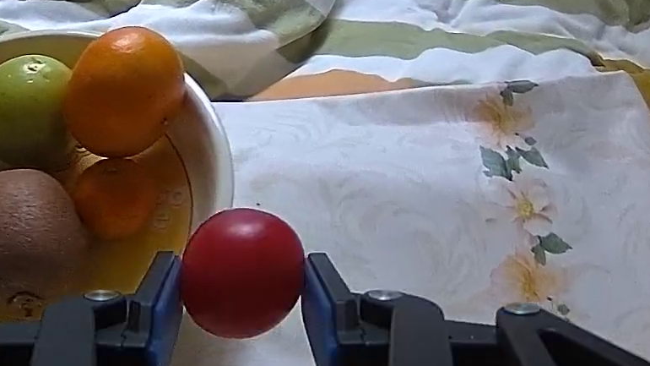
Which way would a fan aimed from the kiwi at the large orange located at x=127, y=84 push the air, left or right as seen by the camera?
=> right
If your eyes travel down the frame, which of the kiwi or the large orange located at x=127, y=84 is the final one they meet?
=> the kiwi
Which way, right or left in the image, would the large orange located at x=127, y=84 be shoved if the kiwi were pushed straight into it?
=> right
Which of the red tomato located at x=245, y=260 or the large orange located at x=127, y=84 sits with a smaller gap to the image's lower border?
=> the red tomato
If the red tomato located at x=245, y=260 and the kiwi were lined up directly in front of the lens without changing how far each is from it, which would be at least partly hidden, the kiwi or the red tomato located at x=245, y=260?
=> the kiwi
